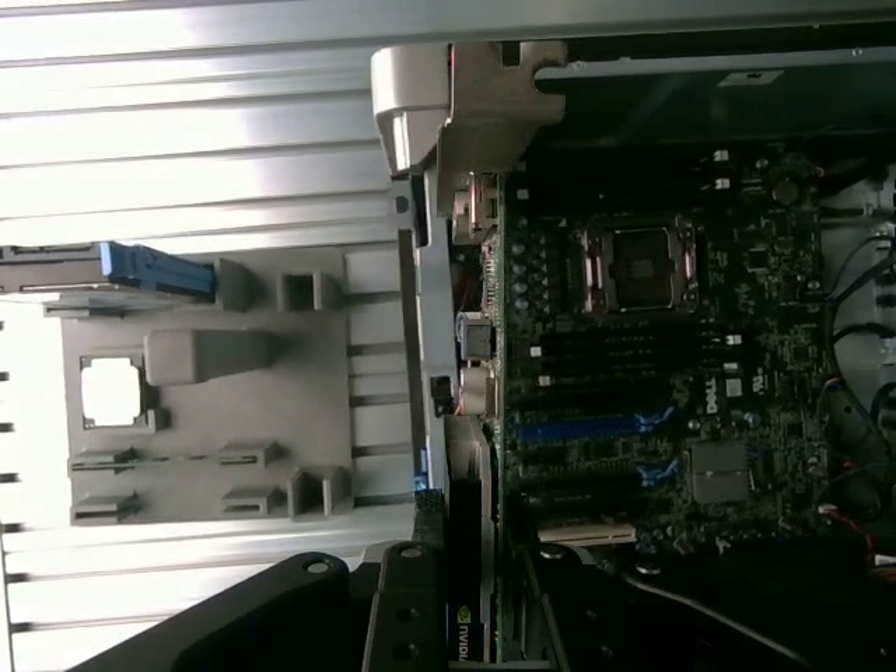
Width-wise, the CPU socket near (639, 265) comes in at 84 mm.
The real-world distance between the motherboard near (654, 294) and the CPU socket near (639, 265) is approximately 25 mm.
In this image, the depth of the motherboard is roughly 413 mm.
